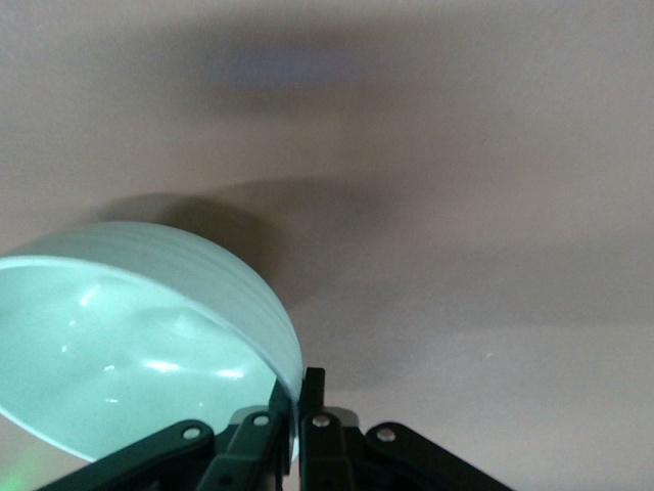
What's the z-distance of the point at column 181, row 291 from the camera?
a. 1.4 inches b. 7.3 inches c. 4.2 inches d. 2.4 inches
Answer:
c.
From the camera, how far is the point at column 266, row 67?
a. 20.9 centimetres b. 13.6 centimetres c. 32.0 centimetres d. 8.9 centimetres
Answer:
b.
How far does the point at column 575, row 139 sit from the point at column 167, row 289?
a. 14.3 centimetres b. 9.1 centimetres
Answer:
a.
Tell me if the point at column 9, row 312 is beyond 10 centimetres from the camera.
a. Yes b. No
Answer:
a.
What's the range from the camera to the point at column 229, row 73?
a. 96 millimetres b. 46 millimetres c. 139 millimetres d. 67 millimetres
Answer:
c.
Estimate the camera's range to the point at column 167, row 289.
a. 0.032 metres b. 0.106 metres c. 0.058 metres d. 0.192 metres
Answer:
b.
